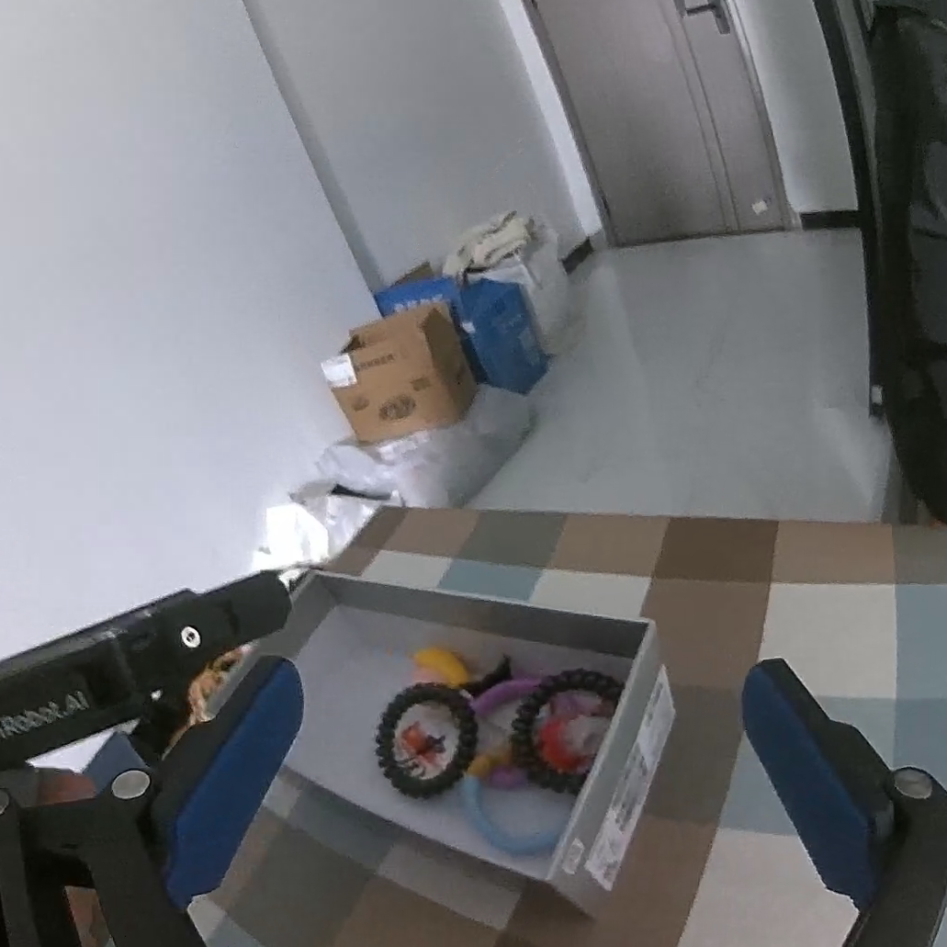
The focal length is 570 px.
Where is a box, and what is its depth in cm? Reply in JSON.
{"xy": [400, 376], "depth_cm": 111.7}
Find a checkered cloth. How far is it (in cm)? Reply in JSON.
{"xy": [359, 940], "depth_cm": 17.2}
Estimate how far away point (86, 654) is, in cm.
9.1
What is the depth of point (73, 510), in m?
0.75
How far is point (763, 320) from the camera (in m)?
1.41
